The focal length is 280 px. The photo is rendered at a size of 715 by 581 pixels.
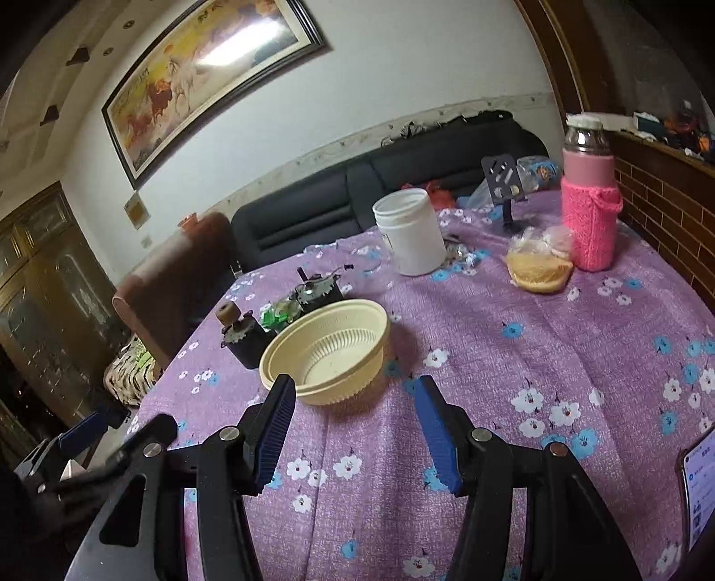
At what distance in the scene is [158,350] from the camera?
116.8cm

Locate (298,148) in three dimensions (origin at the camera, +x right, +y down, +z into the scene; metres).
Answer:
(-0.331, -0.960, 1.425)

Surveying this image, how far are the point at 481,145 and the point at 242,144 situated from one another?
1406mm

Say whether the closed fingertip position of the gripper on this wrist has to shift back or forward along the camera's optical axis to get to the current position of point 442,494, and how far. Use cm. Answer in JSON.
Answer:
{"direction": "forward", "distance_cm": 3.0}

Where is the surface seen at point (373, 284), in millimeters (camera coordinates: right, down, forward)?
(30, -37, 413)

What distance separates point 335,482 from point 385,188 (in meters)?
1.294

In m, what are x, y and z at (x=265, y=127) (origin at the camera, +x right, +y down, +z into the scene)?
(-0.539, -1.109, 1.348)

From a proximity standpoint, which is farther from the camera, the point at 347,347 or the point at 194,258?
the point at 194,258

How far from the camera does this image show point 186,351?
0.488 meters

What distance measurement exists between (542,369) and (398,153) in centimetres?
130.2

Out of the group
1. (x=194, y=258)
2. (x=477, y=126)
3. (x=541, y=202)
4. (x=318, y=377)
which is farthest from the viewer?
(x=194, y=258)

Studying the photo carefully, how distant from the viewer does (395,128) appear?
127.1 cm

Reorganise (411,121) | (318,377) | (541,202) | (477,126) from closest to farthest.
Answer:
(318,377)
(541,202)
(477,126)
(411,121)

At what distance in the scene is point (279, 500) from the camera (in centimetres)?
19.8

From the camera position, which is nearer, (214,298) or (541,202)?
(541,202)

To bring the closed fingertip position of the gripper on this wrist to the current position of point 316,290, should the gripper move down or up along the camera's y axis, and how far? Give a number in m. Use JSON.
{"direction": "up", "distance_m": 0.061}

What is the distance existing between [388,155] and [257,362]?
1.239 m

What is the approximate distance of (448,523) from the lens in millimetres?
138

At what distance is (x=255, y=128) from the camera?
1.353 meters

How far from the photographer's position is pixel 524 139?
0.960m

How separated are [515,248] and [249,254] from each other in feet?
5.034

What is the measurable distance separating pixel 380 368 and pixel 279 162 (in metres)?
1.636

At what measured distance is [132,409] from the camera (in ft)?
6.213

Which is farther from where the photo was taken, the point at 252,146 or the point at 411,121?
the point at 252,146

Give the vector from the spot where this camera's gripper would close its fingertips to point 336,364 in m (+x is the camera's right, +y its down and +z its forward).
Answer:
(-0.021, 0.028, 0.184)

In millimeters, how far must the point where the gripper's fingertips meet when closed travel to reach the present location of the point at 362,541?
135

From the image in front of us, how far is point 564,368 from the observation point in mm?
184
